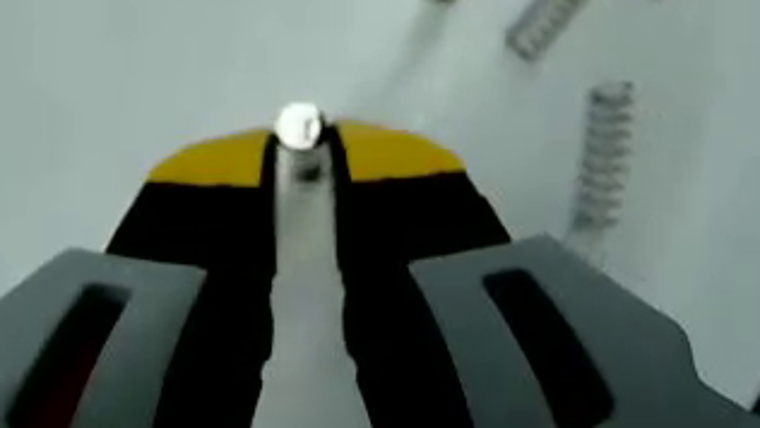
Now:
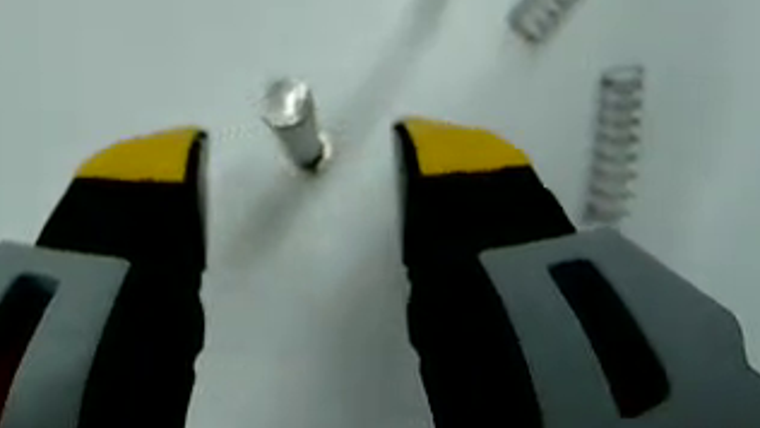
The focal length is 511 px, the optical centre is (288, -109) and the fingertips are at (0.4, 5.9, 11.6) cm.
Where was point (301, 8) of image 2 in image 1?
[304, 27]
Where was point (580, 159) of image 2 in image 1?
[571, 171]
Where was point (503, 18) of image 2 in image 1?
[500, 36]
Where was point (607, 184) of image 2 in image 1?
[597, 194]
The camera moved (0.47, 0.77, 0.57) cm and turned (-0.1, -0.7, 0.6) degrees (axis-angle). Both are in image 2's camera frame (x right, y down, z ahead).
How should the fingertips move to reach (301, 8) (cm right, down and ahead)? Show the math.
Same point in image 1: (304, 27)
Lens distortion: too large to triangulate
Depth ≈ 17.8 cm
Right of the camera = (x − centre x) × depth / focal length = (301 − 288) × 17.8 / 511 = 0.5 cm
Down from the camera = (y − centre y) × depth / focal length = (8 − (-109)) × 17.8 / 511 = 4.1 cm
From the fingertips = (right, down, depth) − fingertips = (0.5, 4.1, 17.8) − (0.4, 5.9, 11.6) = (0.1, -1.8, 6.2) cm
If I closed now, would that point be between the fingertips? no
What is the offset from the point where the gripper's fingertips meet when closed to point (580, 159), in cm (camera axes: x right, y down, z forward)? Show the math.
Same point in image 1: (571, 171)
Lens distortion: too large to triangulate
Depth ≈ 12.7 cm
Right of the camera ≈ 9.3 cm
Down from the camera ≈ 8.6 cm
From the fingertips = (right, down, depth) − fingertips = (9.3, 8.6, 12.7) − (0.4, 5.9, 11.6) = (8.9, 2.7, 1.1) cm
If I closed now, would that point be between the fingertips? no
